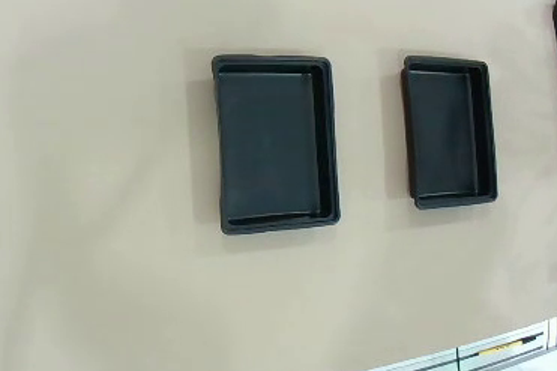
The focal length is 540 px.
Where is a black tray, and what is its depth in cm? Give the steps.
Position in the image: (273, 101)
Endpoints: (271, 57), (280, 228)
Size in pixels = √((280 − 271)² + (228 − 57)²) = 171 px
True size ≈ 18.9 cm
Depth = focal length × true size ÷ size in pixels = 540 × 18.9 ÷ 171 = 59.7 cm
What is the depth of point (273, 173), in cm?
60.9
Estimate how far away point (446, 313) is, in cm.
70.5
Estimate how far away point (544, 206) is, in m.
0.749
